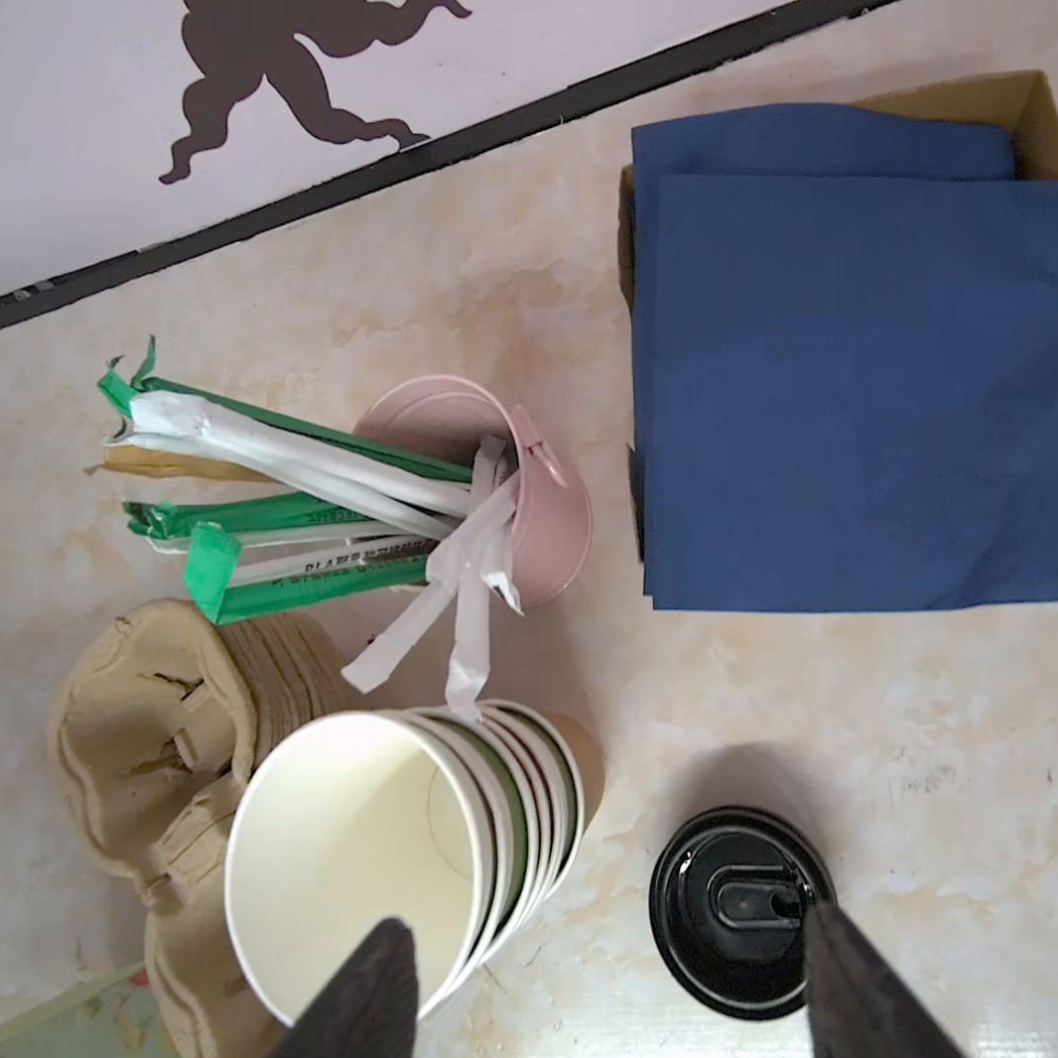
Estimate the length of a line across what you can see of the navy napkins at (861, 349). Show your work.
Real size ≈ 24.0 cm
Edges: (831, 104), (895, 613)
Apparent size = √((895 − 831)² + (613 − 104)²) = 513 px
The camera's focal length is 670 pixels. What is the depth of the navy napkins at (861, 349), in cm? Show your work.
Distance = focal length × real size / apparent size = 670 × 24.0 / 513 = 31.3 cm
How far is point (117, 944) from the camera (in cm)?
44.9
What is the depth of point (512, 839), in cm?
21.5
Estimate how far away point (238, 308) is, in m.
0.49
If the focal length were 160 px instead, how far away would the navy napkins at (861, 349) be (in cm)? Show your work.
Distance = focal length × real size / apparent size = 160 × 24.0 / 513 = 7.5 cm
